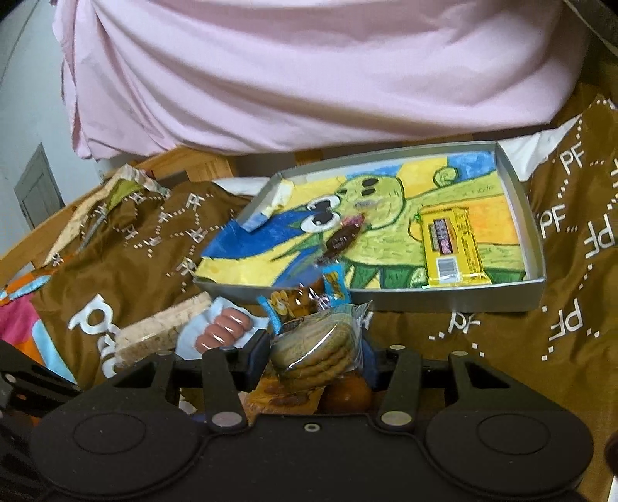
Compared with the small brown candy at (342, 239), is the pink sheet at (309, 77) closer to the camera? True or false?

False

Would you say the shallow silver tray at (444, 305) or the spot at (190, 106) is farther from the camera? Answer in a sentence.

That would be the spot at (190, 106).

Can you tell if the spot at (370, 454) is closer to the camera than the spot at (198, 336)? True or false?

True

Need depth of the yellow bar at (450, 247) from the camera. Tell me briefly.

About 23.3 cm from the camera.

distance from camera to the spot at (360, 72)? Answer in a sentence.

The camera is 35.8 cm from the spot at (360, 72).

Say how much deeper the spot at (340, 202) sits than the spot at (559, 235). Tell me briefly.

Just about 19.8 cm.

